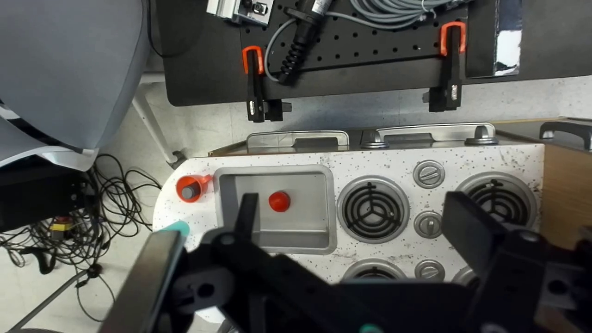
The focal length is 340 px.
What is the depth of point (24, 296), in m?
1.676
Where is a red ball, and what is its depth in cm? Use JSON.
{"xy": [278, 198], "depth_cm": 73.7}
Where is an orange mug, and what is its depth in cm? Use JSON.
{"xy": [192, 184], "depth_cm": 67.2}
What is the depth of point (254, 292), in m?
0.093
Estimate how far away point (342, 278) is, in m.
0.694
